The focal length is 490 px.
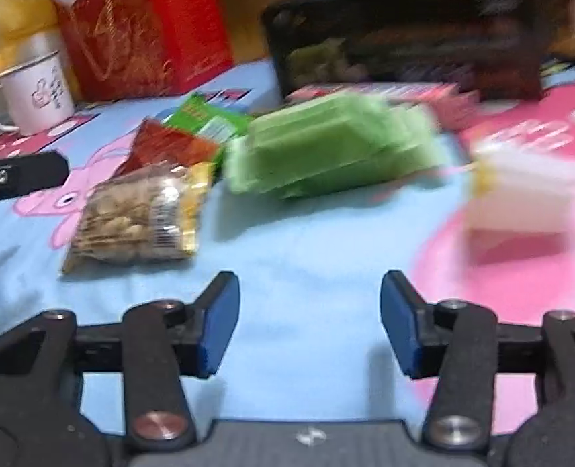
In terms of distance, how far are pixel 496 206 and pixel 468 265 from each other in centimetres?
2.6

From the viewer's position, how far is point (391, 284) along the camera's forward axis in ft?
0.39

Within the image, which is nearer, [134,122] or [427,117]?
[427,117]

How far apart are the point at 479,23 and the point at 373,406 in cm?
25.2

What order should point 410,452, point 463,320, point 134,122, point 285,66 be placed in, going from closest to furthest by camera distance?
point 410,452, point 463,320, point 285,66, point 134,122

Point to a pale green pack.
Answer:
(334,150)

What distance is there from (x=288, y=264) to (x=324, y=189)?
2.13 inches

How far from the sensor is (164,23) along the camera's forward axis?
47.8cm

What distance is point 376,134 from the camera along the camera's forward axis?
23.5cm

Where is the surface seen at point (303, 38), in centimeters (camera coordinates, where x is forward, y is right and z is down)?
(33.9, 1.1, -13.9)

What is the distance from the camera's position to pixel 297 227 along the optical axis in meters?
0.24

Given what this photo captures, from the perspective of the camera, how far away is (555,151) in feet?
0.74

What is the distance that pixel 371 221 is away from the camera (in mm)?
227

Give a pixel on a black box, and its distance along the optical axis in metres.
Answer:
(408, 36), 0.308 metres

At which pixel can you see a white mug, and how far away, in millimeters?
(31, 96), 523 millimeters

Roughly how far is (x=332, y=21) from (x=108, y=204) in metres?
0.20

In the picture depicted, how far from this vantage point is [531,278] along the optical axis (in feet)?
0.55

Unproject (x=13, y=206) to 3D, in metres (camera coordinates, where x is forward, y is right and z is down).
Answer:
(0.363, -0.223, -0.015)

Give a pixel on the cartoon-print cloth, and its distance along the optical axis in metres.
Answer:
(320,244), 0.224 metres

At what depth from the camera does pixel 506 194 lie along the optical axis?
0.17 meters

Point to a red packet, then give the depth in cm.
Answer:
[172, 143], 29.4 cm

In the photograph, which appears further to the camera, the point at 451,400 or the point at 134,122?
the point at 134,122

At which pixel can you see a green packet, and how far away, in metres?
[206, 120], 0.308 metres
